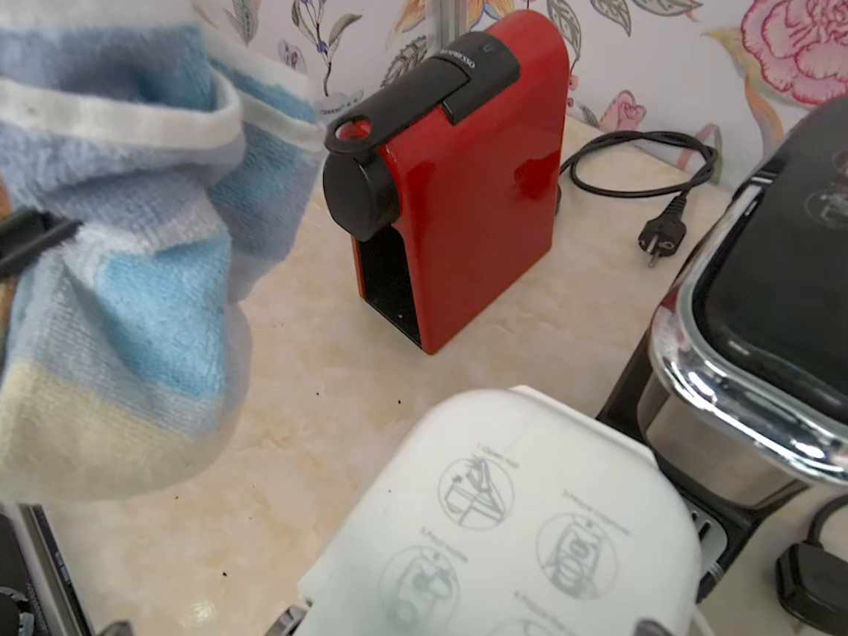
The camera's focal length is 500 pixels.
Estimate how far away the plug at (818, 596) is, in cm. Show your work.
Actual size ≈ 4.7 cm
Edges: (804, 622), (841, 558)
Size in the image = sqrt((841 - 804)^2 + (622 - 558)^2) = 74 px
Depth = focal length * actual size / size in the image = 500 * 4.7 / 74 = 31.8 cm
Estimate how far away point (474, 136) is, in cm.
34.7
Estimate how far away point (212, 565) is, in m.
0.395
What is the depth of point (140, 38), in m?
0.090
